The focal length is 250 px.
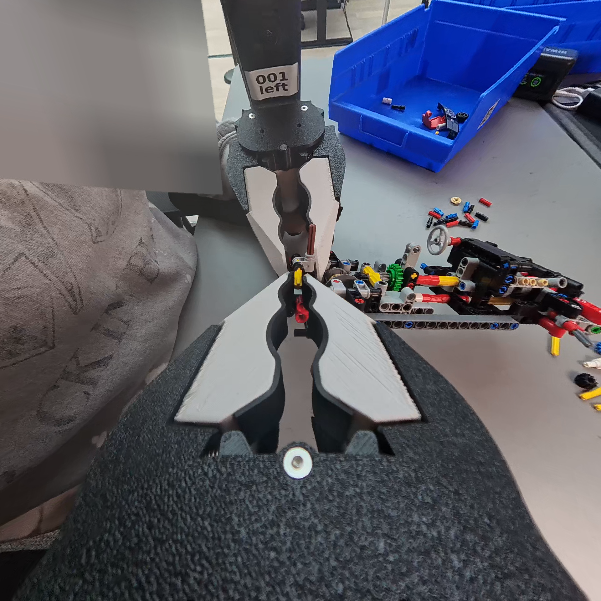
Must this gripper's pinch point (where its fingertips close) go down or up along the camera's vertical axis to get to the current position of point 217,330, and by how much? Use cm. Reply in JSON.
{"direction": "down", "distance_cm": 2.5}

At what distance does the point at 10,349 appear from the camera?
14.5cm

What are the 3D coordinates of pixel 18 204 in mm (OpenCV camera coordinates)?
(-169, -58, 151)

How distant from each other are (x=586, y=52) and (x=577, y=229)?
1.428 feet

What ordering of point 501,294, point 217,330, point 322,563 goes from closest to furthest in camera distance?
1. point 322,563
2. point 217,330
3. point 501,294

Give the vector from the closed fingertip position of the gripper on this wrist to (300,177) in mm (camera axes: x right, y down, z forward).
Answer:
(0, -81, 43)

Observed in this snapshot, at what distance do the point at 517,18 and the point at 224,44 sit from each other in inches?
122.58

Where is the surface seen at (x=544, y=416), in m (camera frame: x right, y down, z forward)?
(0.210, 0.100, 0.216)

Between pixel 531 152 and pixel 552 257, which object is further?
pixel 531 152

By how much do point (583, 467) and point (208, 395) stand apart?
299mm

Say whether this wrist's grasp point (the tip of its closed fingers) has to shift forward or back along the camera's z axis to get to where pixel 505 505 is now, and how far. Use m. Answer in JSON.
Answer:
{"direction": "back", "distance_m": 0.103}

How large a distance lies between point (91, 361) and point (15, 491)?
0.10 meters

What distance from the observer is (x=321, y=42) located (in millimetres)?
2284

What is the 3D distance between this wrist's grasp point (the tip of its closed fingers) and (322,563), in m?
0.13

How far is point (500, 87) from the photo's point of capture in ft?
1.02

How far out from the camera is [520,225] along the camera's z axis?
32.0 cm

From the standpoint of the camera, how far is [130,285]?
0.22 metres

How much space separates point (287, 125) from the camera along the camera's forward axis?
20.4 cm

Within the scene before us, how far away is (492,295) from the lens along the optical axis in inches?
6.91

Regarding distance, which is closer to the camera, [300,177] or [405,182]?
[300,177]

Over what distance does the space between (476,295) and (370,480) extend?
0.576ft

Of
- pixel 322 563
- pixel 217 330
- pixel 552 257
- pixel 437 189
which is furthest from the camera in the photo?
pixel 437 189

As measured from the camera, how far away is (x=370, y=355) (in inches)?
3.26

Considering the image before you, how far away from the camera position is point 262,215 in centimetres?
18.6

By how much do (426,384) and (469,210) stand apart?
350 mm

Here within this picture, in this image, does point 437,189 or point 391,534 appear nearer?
point 391,534

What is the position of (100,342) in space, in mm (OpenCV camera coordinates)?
(-159, 34, 200)
